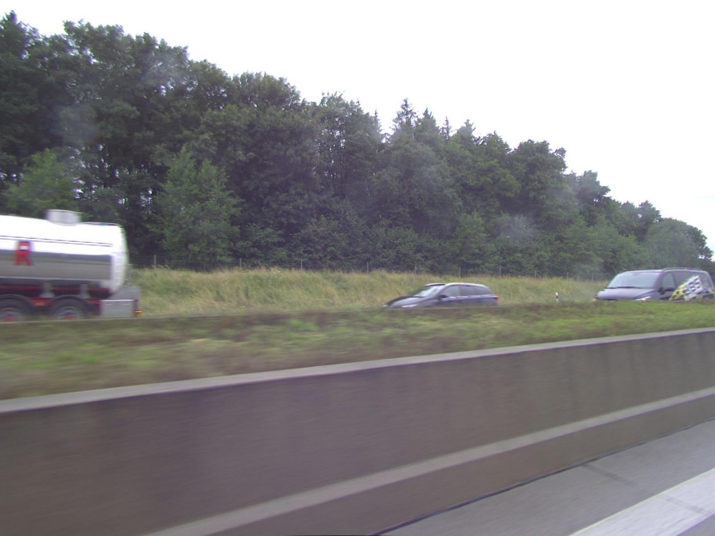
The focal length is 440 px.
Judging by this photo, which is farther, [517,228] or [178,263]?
[517,228]

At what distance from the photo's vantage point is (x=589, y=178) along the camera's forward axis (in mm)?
76470

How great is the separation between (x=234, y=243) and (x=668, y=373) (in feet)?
132

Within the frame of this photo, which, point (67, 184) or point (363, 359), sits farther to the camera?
point (67, 184)

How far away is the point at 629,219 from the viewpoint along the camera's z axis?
79.2 meters

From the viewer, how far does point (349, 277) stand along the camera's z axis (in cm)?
3119

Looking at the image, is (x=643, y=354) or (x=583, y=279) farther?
(x=583, y=279)

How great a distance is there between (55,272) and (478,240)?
46787 mm

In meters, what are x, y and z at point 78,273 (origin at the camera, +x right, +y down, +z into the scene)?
(-7.92, 0.14, 12.23)

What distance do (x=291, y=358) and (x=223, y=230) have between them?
3613 cm

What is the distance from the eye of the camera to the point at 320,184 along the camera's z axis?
46.3 metres

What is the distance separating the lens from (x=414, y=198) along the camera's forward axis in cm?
4988

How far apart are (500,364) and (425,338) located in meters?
0.68

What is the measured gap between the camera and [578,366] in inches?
154

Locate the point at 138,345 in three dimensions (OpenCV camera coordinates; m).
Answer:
(-1.71, 0.59, 3.38)

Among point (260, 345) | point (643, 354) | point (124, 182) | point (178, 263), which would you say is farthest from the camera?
point (124, 182)

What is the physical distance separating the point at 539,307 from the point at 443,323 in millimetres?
3026

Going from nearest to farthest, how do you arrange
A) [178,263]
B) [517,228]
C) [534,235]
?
1. [178,263]
2. [517,228]
3. [534,235]

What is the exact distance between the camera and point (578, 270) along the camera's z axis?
59.2m

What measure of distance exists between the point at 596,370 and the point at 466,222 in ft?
163

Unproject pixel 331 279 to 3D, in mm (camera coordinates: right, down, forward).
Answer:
(-1817, 794, 30838)

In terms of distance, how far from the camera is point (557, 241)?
61242 millimetres

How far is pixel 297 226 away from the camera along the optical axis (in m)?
48.1
